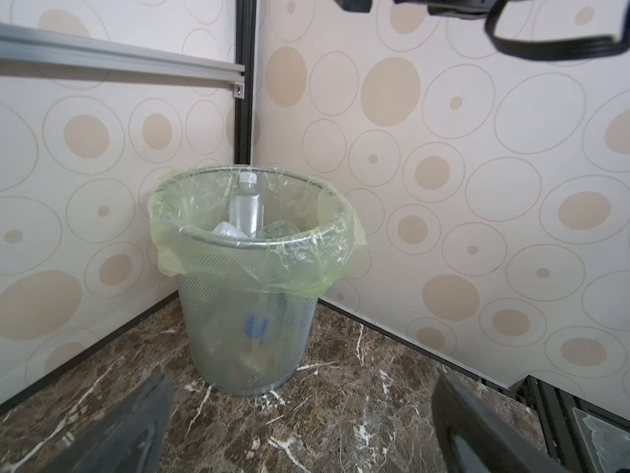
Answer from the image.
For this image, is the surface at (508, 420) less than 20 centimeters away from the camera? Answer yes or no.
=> no
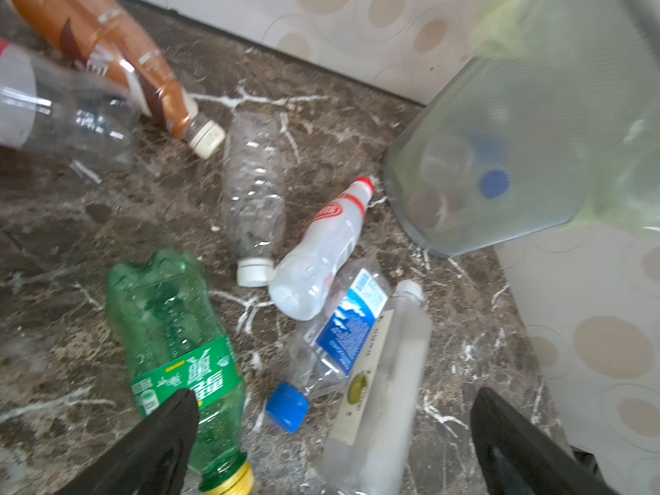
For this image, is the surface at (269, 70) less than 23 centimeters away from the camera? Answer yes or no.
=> no
